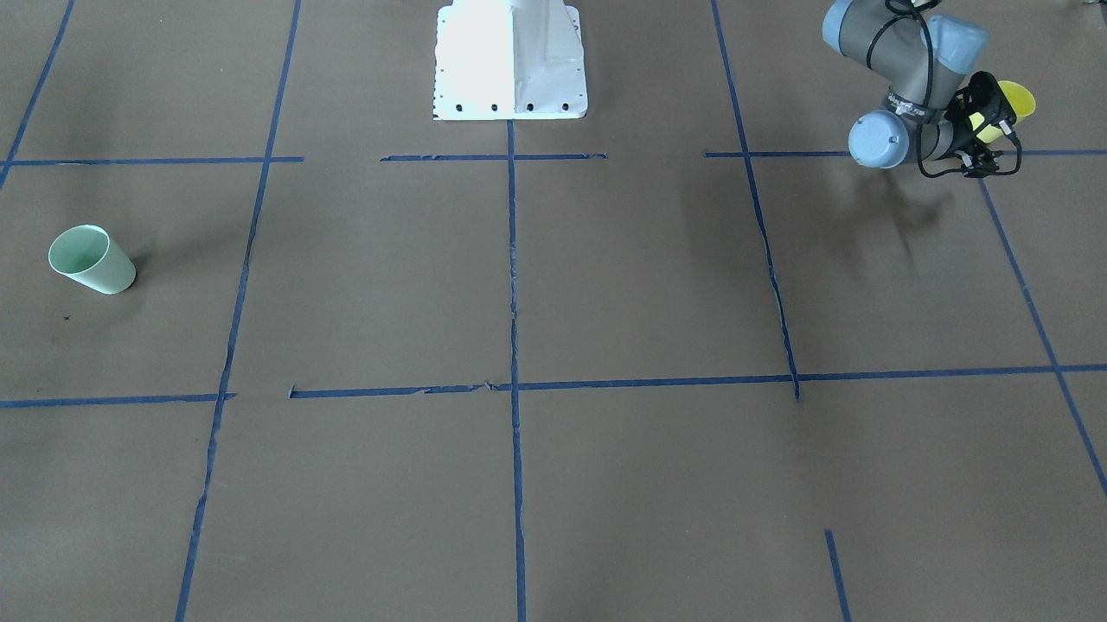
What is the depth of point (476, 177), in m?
0.974
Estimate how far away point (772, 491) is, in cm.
78.8
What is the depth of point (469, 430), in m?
0.810
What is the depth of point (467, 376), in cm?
83.7
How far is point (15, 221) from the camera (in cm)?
89.9
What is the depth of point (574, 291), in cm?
90.1
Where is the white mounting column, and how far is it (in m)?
(495, 60), 1.004 m
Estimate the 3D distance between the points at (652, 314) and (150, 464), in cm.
70.7
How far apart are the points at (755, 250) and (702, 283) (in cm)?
11.1
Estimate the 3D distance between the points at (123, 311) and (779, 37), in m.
1.202
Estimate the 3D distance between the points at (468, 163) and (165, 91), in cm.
53.9
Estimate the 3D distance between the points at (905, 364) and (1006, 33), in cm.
79.8
